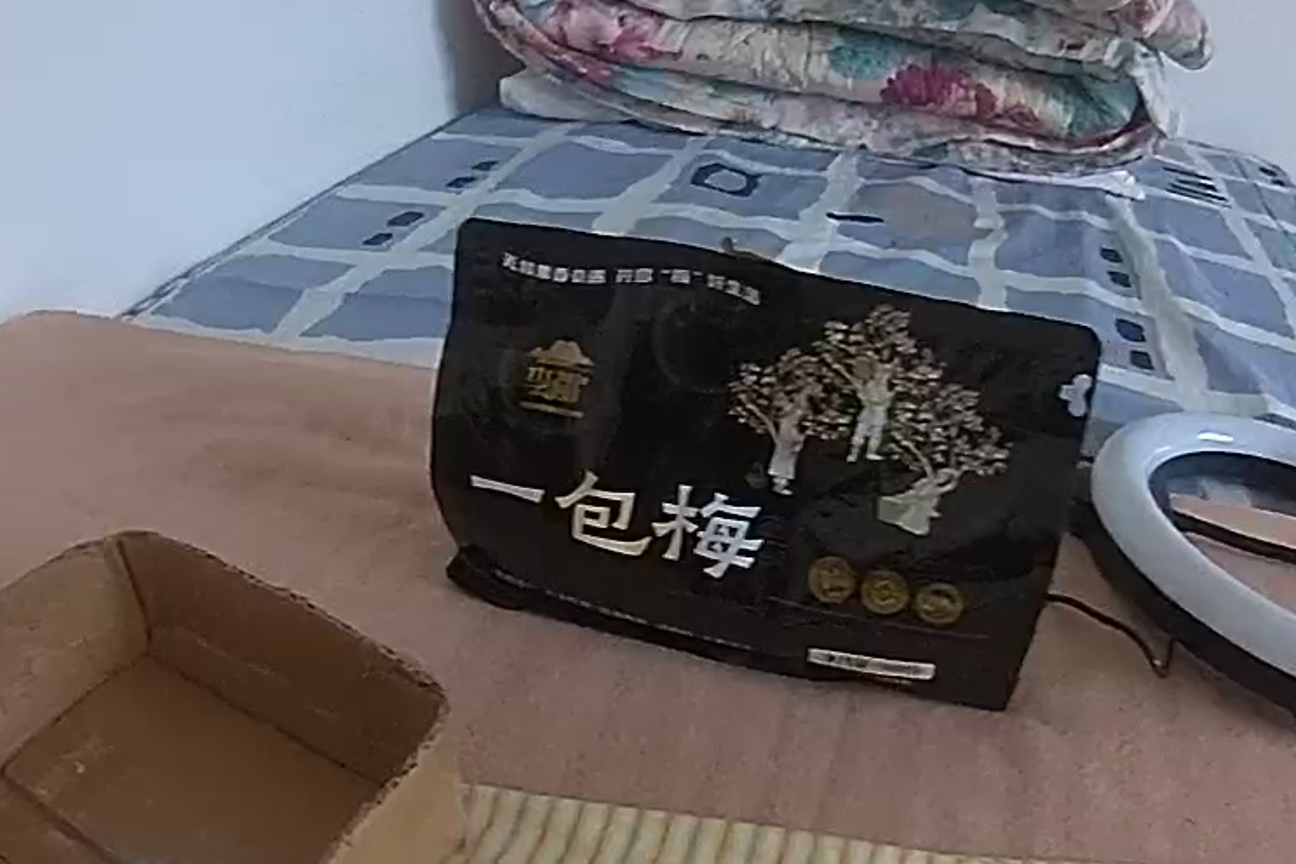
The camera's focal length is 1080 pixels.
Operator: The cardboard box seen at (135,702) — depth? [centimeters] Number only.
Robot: 36.6
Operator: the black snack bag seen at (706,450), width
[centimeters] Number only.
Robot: 14.5
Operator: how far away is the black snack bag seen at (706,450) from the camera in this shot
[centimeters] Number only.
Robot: 38.2
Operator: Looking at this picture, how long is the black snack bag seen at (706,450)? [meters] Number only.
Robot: 0.232
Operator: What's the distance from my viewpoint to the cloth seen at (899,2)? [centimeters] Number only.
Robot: 92.4
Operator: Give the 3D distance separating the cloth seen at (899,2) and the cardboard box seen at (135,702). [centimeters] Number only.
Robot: 93.1
